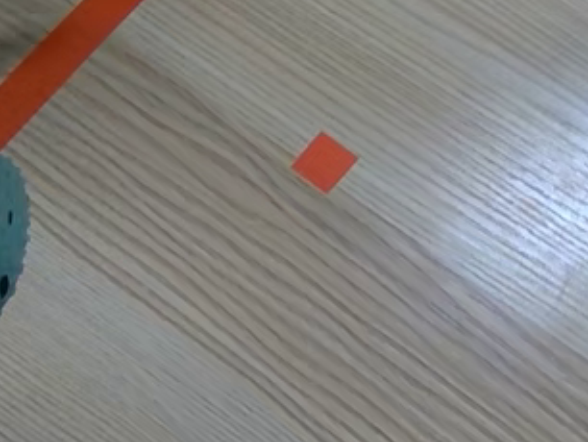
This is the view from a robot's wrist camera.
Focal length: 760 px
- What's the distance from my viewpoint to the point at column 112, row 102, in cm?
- Approx. 31 cm
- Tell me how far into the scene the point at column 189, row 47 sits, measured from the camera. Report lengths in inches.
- Approx. 13 in
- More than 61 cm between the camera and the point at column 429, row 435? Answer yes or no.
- No
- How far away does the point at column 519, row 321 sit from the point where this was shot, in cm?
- Approx. 29 cm
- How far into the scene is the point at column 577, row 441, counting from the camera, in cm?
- Approx. 27 cm
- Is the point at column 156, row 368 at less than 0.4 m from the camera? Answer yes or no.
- Yes
